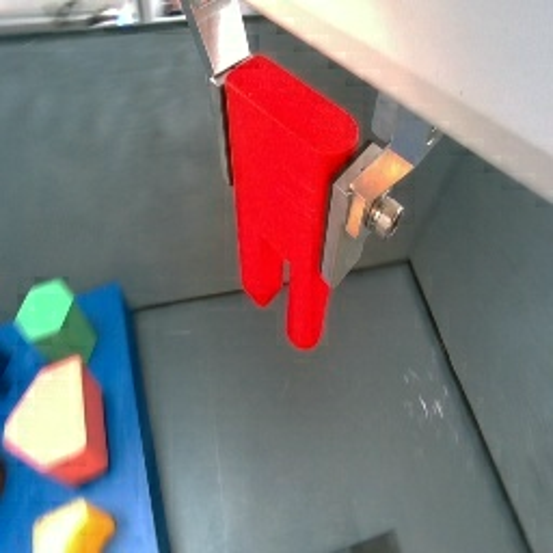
The spot at pixel x=227, y=314 is how far from the spot at pixel x=165, y=31?
A. 105 millimeters
B. 224 millimeters
Answer:
B
The spot at pixel x=355, y=27 is how far from the spot at pixel x=426, y=379?
A. 335 millimeters
B. 104 millimeters
C. 186 millimeters
Answer:
A
The spot at pixel x=65, y=497 is how far from the spot at pixel x=277, y=476?
A. 357 millimeters
B. 756 millimeters
C. 168 millimeters
Answer:
C
Depth estimate for the spot at pixel x=65, y=497, please.
A. 245 millimeters
B. 130 millimeters
Answer:
A
